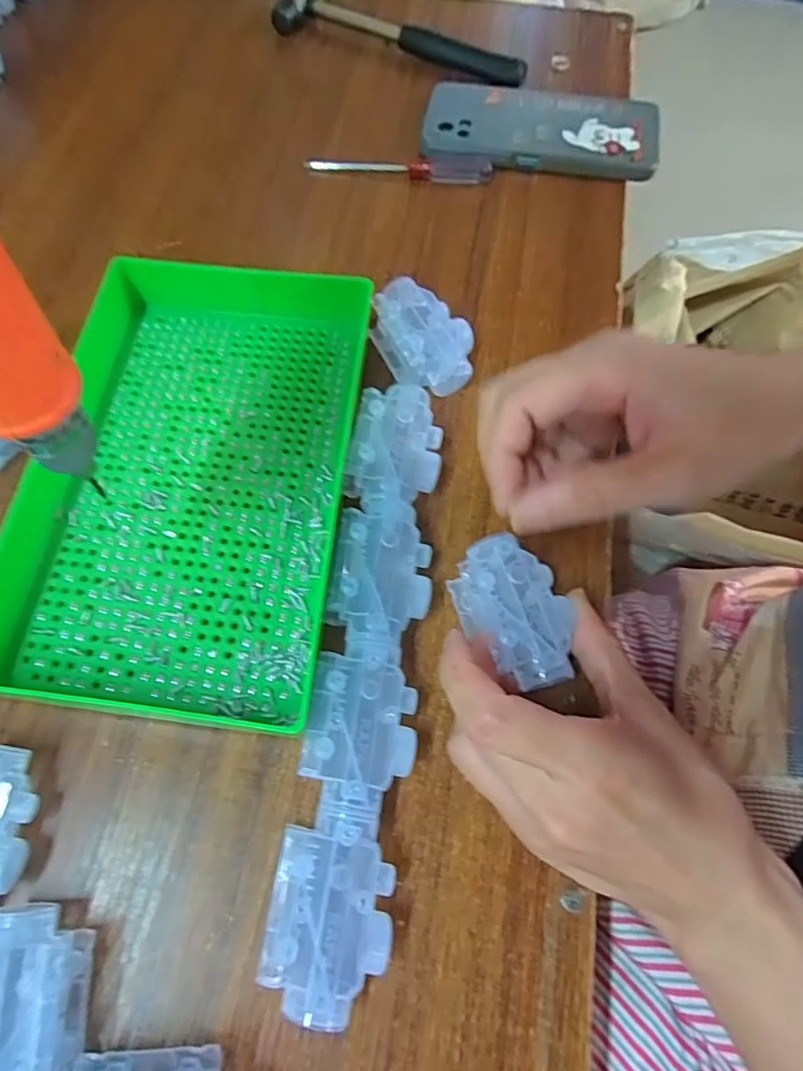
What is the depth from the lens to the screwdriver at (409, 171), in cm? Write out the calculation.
Edge pixels: (304, 166), (492, 174)
Physical size across the view ≈ 13.4 cm
Size in pixels = √((492 − 304)² + (174 − 166)²) = 188 px
Focal length ≈ 560 px
Depth = focal length × physical size ÷ size in pixels = 560 × 13.4 ÷ 188 = 39.9 cm
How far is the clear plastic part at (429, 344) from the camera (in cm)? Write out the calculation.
Edge pixels: (413, 279), (413, 384)
Physical size across the view ≈ 6.1 cm
Size in pixels = 384 − 279 = 105 px
Depth = focal length × physical size ÷ size in pixels = 560 × 6.1 ÷ 105 = 32.5 cm
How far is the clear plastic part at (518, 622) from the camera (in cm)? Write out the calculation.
Edge pixels: (466, 552), (574, 678)
Physical size across the view ≈ 7.6 cm
Size in pixels = √((574 − 466)² + (678 − 552)²) = 166 px
Depth = focal length × physical size ÷ size in pixels = 560 × 7.6 ÷ 166 = 25.6 cm
